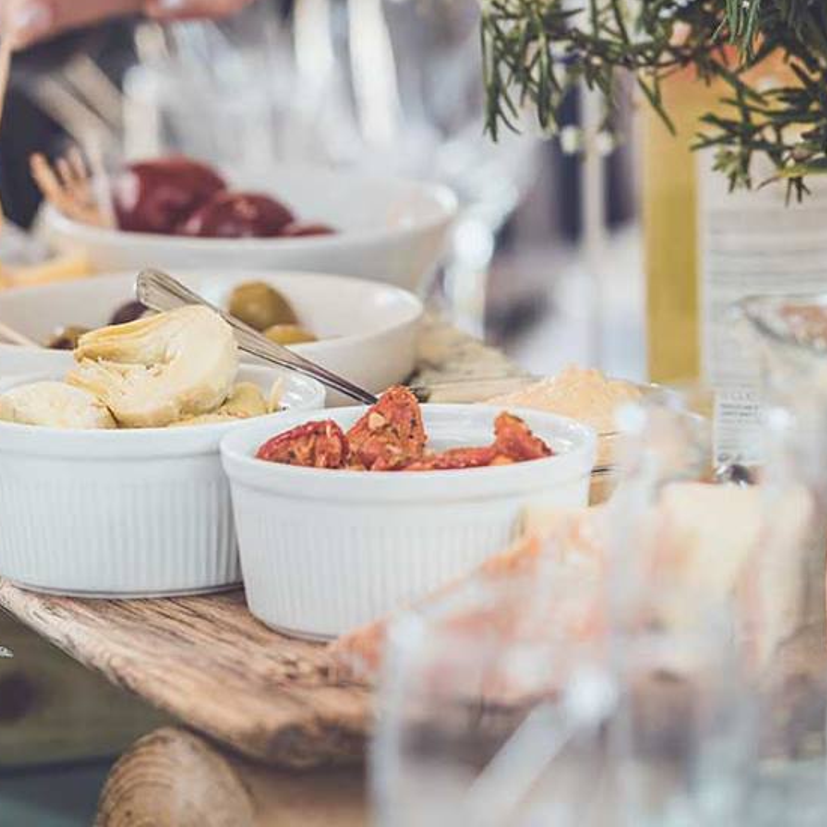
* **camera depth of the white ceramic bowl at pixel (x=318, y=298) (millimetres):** 962
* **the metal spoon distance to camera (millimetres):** 837
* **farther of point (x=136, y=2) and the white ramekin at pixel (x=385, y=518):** point (x=136, y=2)
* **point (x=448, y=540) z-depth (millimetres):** 727
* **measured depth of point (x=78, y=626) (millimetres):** 755
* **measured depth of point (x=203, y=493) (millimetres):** 776
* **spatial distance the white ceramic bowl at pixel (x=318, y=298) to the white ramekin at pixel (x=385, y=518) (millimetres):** 242
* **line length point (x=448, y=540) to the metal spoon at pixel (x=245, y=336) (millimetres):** 131
